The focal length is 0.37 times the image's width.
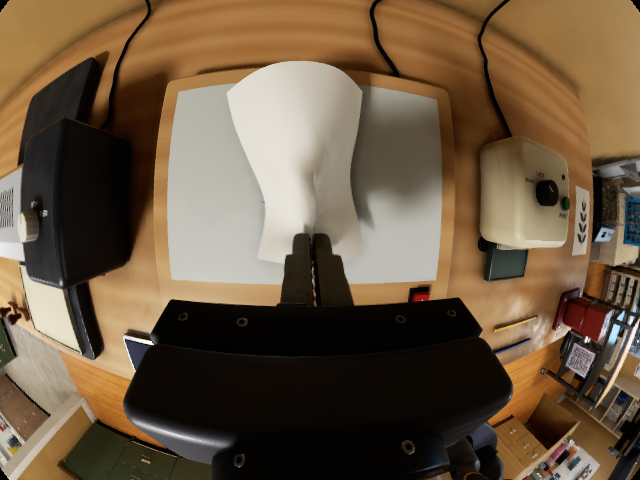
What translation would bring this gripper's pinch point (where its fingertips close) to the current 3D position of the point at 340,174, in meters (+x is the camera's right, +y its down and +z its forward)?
(0.022, -0.056, 0.019)

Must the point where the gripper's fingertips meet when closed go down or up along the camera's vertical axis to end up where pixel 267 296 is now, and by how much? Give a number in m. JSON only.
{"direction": "down", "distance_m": 0.051}

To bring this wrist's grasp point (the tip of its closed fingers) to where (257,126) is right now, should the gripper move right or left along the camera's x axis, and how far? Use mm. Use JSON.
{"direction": "left", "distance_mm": 37}

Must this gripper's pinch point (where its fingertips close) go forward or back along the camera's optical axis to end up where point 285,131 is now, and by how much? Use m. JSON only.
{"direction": "back", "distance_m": 0.030}

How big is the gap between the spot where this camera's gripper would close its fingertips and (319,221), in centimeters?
1.8

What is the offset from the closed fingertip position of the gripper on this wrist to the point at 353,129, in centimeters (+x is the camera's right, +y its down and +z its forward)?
(3.3, -9.4, 1.3)

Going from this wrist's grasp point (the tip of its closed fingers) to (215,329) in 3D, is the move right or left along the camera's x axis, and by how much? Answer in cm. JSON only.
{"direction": "left", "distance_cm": 2.5}

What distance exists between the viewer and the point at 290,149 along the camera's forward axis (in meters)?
0.136

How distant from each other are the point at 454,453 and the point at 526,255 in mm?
356

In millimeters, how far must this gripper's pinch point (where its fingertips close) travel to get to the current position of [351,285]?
83

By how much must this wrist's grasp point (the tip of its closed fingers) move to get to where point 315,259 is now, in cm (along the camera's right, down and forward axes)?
(0.4, 0.7, -2.6)

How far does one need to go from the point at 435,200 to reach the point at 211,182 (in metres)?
0.222

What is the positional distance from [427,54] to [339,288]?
336 mm

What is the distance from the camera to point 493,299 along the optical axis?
0.937 ft

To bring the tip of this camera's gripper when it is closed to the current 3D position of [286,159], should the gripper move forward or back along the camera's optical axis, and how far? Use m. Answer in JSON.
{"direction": "back", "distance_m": 0.023}

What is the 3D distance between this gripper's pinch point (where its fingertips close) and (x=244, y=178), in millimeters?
96

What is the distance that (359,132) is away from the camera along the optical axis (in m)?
0.207

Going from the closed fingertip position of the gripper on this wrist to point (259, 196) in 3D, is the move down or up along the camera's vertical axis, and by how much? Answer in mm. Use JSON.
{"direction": "up", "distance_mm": 44}

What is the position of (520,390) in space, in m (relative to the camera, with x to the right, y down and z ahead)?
(2.127, 1.597, 1.495)

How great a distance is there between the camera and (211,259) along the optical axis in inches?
8.31
